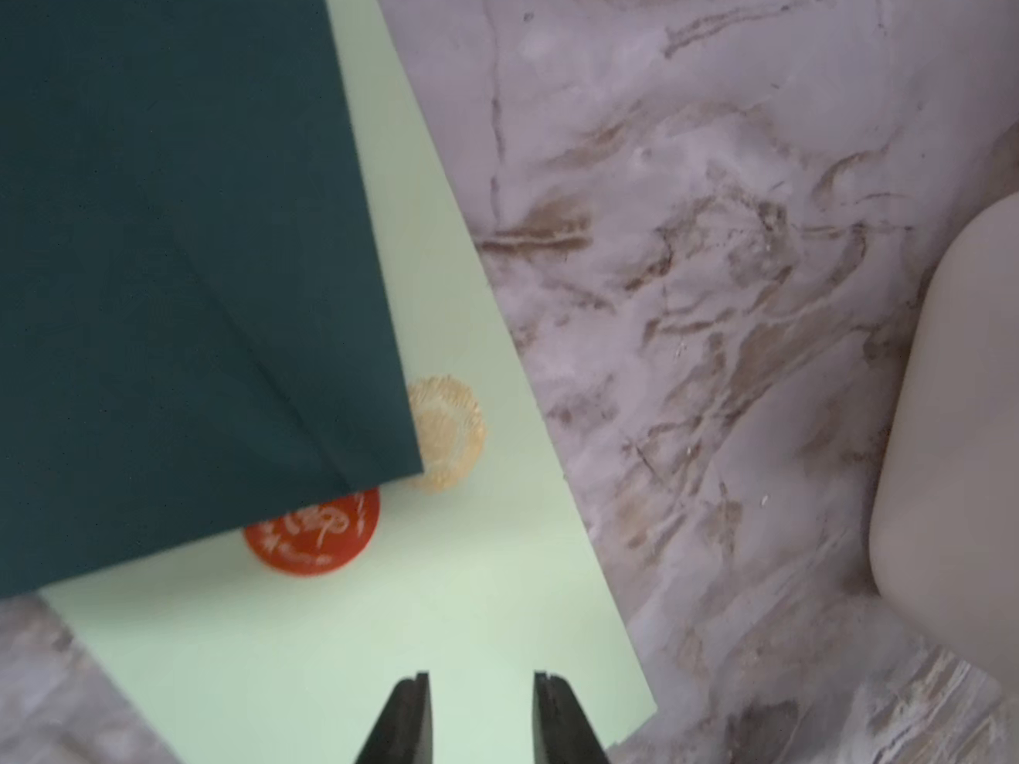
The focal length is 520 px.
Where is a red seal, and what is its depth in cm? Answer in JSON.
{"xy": [314, 533], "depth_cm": 12.0}
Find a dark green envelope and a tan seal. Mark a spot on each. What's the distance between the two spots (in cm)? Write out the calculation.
Dark green envelope: pixel (34, 248), depth ~ 9.2 cm
Tan seal: pixel (448, 429), depth ~ 12.7 cm
Gap in the image plane ~ 7.8 cm
Depth gap = 12.7 - 9.2 = 3.5 cm
Distance = sqrt(gap in the image plane**2 + depth gap**2) = sqrt(7.8**2 + 3.5**2) = 8.5 cm
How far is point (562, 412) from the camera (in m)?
0.14
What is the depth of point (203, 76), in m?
0.10
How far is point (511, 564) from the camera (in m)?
0.14
